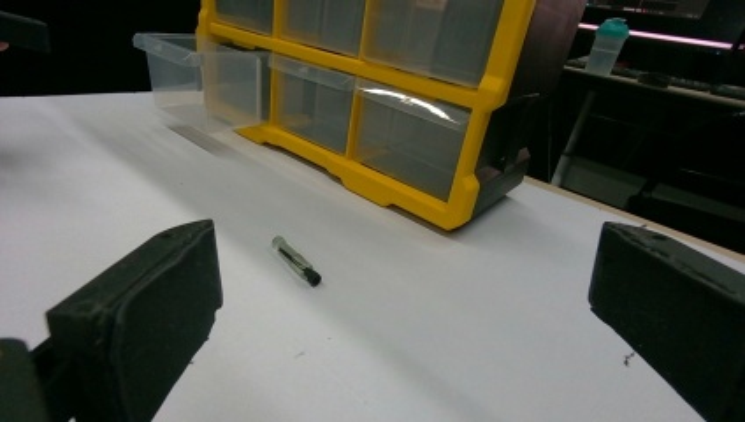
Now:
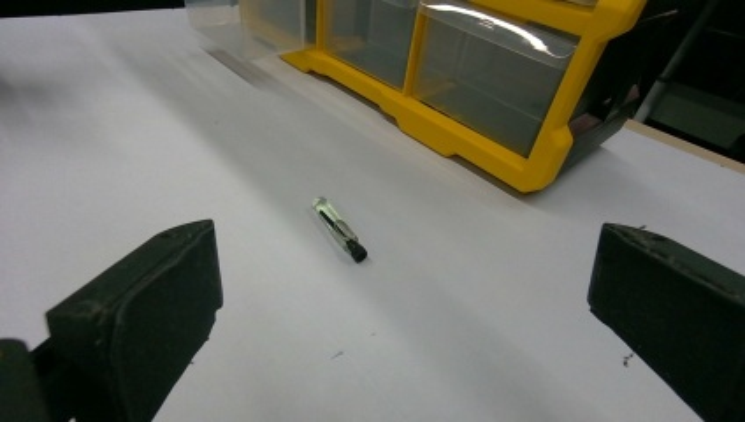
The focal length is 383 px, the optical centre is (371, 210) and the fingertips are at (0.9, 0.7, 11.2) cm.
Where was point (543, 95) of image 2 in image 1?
[455, 155]
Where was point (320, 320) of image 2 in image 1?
[283, 330]
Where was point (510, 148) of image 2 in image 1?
[434, 195]
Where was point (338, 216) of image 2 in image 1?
[296, 251]
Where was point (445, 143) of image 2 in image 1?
[383, 195]
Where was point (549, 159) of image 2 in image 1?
[463, 200]
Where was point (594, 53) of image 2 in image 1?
[483, 120]
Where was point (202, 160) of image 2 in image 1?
[170, 212]
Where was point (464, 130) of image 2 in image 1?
[398, 184]
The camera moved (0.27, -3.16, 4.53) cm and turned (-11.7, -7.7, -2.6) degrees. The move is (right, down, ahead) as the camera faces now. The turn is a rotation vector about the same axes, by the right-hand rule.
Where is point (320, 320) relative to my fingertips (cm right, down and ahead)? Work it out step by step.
Match in image 1: (283, 330)
Lens distortion: small
With the camera's turn undone = (283, 330) rotated by (11.7, 7.7, 2.6) degrees = (335, 244)
Shift in y = 244 - 320 = -76 px
Pixels from centre = 244 - 210 = 34 px
Depth = (focal length × move down - pixels from centre × move ahead) / shift = (383 × (-3.16) - 34 × 4.53) / (-76) = (-1210.28 - 154.02) / (-76) = -1364.3 / (-76) = 18.0 cm
Right of the camera = (x - centre x) × depth / focal length = (320 - 371) × 18.0 / 383 = -2.4 cm
Down from the camera = (y - centre y) × depth / focal length = (320 - 210) × 18.0 / 383 = 5.2 cm
Offset = (right, down, depth) - fingertips = (-2.4, 5.2, 18.0) - (0.9, 0.7, 11.2) = (-3.3, 4.5, 6.8) cm
Between the fingers? no
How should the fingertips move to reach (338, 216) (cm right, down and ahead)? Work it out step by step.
Match in image 1: (296, 251)
Lens distortion: small
With the camera's turn undone = (296, 251) rotated by (11.7, 7.7, 2.6) degrees = (349, 170)
Shift in y = 170 - 216 = -46 px
Pixels from centre = 170 - 210 = -40 px
Depth = (focal length × move down - pixels from centre × move ahead) / shift = (383 × (-3.16) - (-40) × 4.53) / (-46) = (-1210.28 - (-181.2)) / (-46) = -1029.08 / (-46) = 22.4 cm
Right of the camera = (x - centre x) × depth / focal length = (338 - 371) × 22.4 / 383 = -1.9 cm
Down from the camera = (y - centre y) × depth / focal length = (216 - 210) × 22.4 / 383 = 0.4 cm
Offset = (right, down, depth) - fingertips = (-1.9, 0.4, 22.4) - (0.9, 0.7, 11.2) = (-2.8, -0.3, 11.2) cm
Between the fingers? no
